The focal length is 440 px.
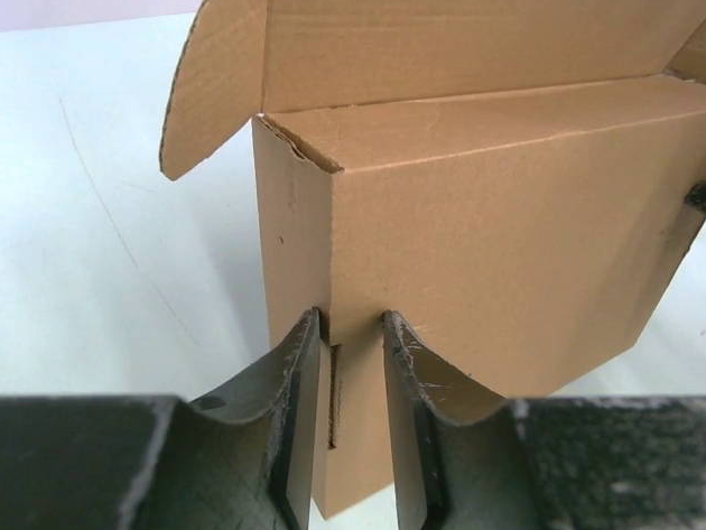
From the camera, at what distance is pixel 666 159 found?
20.4 cm

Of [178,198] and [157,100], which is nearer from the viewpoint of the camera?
[178,198]

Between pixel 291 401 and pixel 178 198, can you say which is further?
pixel 178 198

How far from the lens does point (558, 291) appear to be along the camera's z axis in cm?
21.6

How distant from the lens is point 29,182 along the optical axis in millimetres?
321

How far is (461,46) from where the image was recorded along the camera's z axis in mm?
159

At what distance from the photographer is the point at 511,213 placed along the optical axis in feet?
0.533

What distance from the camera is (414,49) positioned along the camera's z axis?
0.151 metres

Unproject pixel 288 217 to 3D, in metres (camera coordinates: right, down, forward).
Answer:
(-0.022, -0.016, 0.149)

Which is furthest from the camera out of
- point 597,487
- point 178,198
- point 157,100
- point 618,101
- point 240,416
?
point 157,100

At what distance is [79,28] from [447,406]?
1.657 ft

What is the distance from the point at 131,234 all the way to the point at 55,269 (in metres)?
0.052

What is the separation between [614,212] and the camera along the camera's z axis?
0.207 m

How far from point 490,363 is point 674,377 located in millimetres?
242

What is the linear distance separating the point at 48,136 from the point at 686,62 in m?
0.436

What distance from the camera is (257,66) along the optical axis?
5.07 inches

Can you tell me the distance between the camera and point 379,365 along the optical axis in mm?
166

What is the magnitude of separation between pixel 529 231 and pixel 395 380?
99 millimetres

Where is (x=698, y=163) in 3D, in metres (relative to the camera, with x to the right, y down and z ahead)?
(0.180, -0.053, 0.223)

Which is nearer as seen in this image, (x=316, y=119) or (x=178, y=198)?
(x=316, y=119)

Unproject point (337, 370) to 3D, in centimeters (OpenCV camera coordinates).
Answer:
(-0.5, 3.7, 15.4)

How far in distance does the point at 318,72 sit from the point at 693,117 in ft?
0.570

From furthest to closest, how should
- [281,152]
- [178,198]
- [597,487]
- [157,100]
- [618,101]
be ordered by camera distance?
[157,100] > [178,198] > [618,101] > [281,152] > [597,487]
